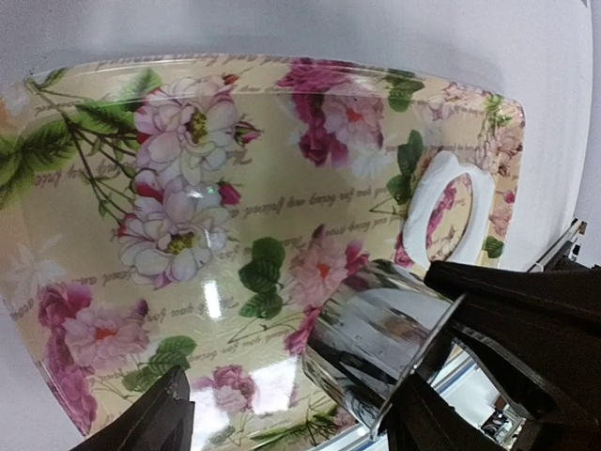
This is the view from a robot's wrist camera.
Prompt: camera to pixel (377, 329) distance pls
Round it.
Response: Somewhere near 9 cm.

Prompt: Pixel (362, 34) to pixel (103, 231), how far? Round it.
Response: ~12 cm

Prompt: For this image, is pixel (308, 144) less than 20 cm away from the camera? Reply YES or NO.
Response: YES

